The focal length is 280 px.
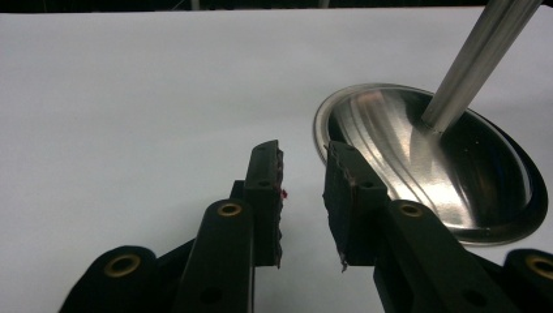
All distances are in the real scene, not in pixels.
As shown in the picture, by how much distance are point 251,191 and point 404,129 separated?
151 millimetres

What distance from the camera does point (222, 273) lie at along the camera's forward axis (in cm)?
5.2

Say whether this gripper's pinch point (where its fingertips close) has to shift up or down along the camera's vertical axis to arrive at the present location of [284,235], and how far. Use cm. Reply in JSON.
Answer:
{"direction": "down", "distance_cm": 3.5}

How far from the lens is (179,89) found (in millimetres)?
208

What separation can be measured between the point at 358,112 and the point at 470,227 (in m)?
0.097

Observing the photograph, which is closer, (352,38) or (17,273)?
(17,273)

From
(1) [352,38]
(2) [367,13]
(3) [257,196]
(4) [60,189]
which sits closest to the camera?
(3) [257,196]

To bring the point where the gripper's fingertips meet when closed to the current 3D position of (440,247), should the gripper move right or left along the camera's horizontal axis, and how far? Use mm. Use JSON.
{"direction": "right", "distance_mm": 24}

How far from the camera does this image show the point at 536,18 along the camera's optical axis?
45.2cm

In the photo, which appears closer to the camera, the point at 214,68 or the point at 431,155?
the point at 431,155

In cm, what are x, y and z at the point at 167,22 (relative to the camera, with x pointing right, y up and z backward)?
(-11.1, 13.7, -28.7)

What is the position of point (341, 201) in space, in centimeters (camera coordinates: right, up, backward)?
(1.9, -1.3, -8.5)

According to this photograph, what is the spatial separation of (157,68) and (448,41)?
32.9 centimetres

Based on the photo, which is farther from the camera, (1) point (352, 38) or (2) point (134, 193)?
(1) point (352, 38)

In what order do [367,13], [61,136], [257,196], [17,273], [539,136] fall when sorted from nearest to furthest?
[257,196] < [17,273] < [61,136] < [539,136] < [367,13]

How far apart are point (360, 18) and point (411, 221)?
357mm

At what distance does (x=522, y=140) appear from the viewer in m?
0.209

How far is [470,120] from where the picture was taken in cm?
20.8

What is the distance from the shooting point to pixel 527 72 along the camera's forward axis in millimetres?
298

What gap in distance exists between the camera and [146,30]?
26.9cm

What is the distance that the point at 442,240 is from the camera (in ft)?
0.197

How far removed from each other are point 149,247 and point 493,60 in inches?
7.39

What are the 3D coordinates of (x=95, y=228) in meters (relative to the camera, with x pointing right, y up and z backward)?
(-0.081, -0.032, -0.126)

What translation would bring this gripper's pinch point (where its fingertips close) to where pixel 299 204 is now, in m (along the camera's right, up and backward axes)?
(0.002, -0.022, -0.036)

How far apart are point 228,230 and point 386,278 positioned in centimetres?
4.0

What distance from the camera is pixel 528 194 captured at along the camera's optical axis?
0.164 metres

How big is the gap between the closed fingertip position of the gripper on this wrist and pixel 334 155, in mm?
20
